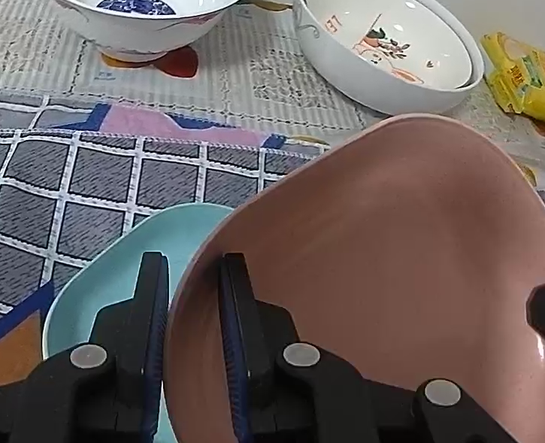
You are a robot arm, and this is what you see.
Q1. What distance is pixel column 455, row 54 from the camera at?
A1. The depth is 0.428 metres.

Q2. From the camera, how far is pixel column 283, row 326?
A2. 0.096 metres.

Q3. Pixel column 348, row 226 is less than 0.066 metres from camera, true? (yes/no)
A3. no

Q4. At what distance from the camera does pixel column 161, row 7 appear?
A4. Around 0.377 metres.

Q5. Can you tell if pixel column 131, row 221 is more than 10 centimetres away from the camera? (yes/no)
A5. yes

